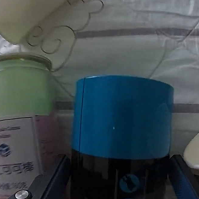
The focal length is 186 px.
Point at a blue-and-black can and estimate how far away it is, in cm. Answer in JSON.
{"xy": [121, 161], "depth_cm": 9.1}
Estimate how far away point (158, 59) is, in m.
0.149
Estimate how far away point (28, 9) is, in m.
0.135
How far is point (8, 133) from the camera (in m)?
0.104
